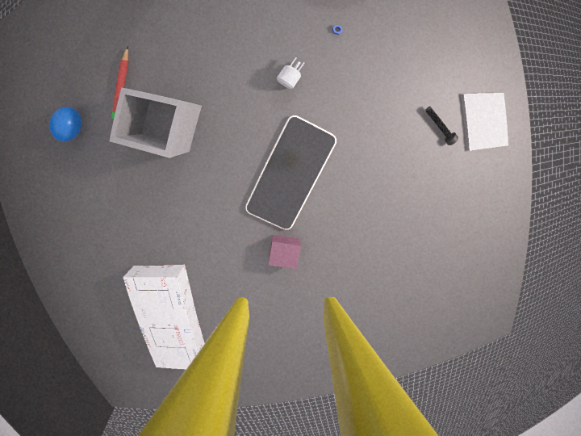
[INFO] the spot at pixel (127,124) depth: 34 centimetres.
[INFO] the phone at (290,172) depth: 42 centimetres.
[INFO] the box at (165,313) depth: 45 centimetres.
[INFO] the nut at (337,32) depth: 36 centimetres.
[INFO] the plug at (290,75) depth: 36 centimetres.
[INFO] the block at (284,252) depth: 44 centimetres.
